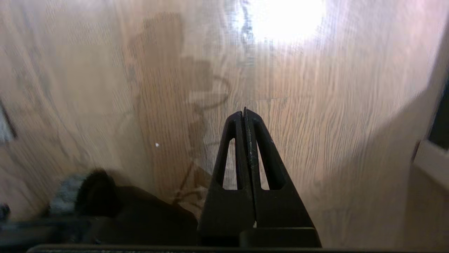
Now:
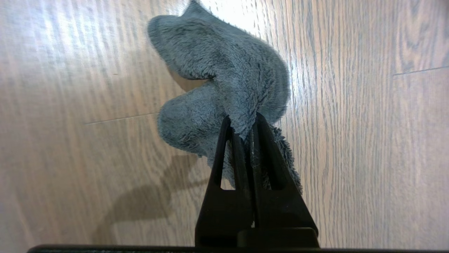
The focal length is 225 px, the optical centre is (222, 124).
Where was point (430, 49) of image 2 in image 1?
out of view
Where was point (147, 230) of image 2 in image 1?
[208, 30]
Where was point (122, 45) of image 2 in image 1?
out of view
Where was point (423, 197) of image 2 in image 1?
[422, 37]
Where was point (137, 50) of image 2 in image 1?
out of view
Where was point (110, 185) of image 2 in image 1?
out of view
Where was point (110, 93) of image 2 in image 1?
out of view
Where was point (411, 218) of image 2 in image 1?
[408, 55]
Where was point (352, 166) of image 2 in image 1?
out of view
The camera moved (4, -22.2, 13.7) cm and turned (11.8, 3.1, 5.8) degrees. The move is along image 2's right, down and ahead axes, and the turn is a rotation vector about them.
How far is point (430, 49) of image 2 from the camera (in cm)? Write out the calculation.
In image 1: out of view, so can't triangulate
Depth ~ 29.4 cm
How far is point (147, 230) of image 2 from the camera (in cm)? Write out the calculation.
In image 1: (208, 30)
Lens distortion: small
With the camera's turn undone = (208, 30) rotated by (-11.8, -3.1, -5.8) degrees = (190, 83)
Disparity in y = 83 - 230 = -147 px
Pixels from centre = 83 - 124 = -41 px
Depth = (focal length * move down - pixels from centre * move ahead) / disparity = (225 * (-22.2) - (-41) * 13.7) / (-147) = (-4995 - (-561.7)) / (-147) = -4433.3 / (-147) = 30.2 cm
